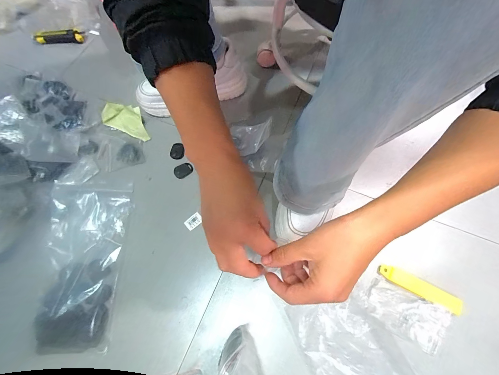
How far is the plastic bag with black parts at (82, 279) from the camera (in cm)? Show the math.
Edge pixels: (93, 187), (70, 353)
True size ≈ 29.5 cm
Apparent size = √((93 − 70)² + (353 − 187)²) = 168 px
Focal length ≈ 230 px
Depth = focal length × true size / apparent size = 230 × 29.5 / 168 = 40.4 cm
